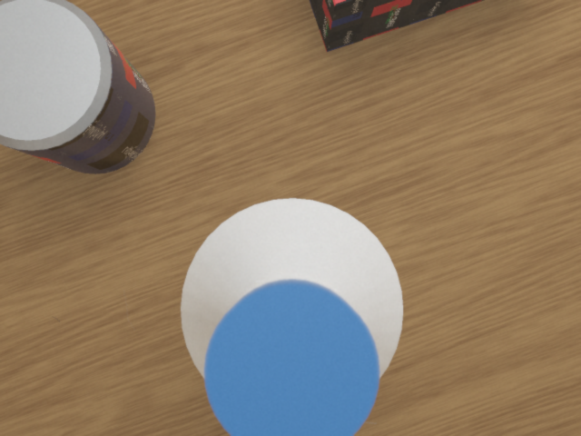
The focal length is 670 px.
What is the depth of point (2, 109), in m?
0.310
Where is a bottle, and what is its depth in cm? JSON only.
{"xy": [291, 329], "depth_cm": 11.5}
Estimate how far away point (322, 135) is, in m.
0.420
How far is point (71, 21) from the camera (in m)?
0.311
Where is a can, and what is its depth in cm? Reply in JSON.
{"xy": [69, 89], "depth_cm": 31.0}
